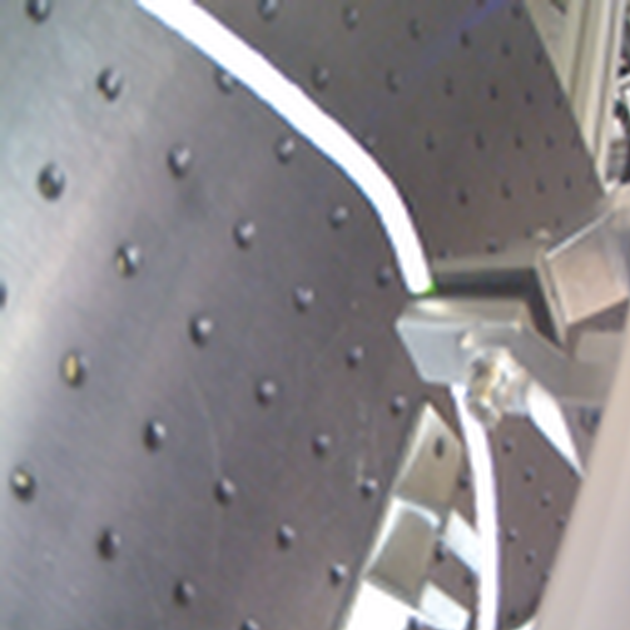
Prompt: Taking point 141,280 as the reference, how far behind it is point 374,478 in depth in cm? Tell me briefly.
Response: Roughly 4.7 cm.

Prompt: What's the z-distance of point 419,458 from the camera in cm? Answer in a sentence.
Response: That's 18.2 cm.

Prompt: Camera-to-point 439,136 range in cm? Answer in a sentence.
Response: I'd estimate 19.8 cm.

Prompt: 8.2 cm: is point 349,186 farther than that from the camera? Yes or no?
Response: Yes.

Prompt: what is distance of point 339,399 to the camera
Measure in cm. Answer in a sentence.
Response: It's roughly 16.5 cm from the lens.

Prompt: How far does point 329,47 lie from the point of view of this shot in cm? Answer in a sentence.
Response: Point 329,47 sits about 16.5 cm away.

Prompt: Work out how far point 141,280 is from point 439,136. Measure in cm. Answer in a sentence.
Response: I'd say 12.6 cm.

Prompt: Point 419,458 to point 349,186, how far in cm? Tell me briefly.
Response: Around 7.7 cm.

